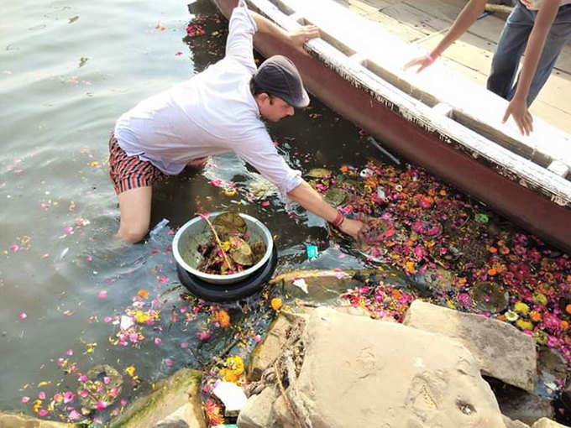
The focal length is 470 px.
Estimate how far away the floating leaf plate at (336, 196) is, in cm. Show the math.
Endpoints: (328, 189), (344, 203)
Actual size: about 18.8 cm
Apparent size = sqrt((344 - 328)^2 + (203 - 189)^2) = 21 px
Distance from the camera = focal length * actual size / apparent size = 470 * 18.8 / 21 = 420.8 cm
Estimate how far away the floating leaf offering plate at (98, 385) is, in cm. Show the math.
Endpoints: (101, 365), (101, 410)
Actual size: about 28.9 cm
Apparent size = 410 - 365 = 45 px
Distance from the camera = focal length * actual size / apparent size = 470 * 28.9 / 45 = 301.8 cm
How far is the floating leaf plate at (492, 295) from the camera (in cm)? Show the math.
Endpoints: (471, 297), (509, 297)
Actual size: about 27.8 cm
Apparent size = 509 - 471 = 38 px
Distance from the camera = focal length * actual size / apparent size = 470 * 27.8 / 38 = 343.8 cm
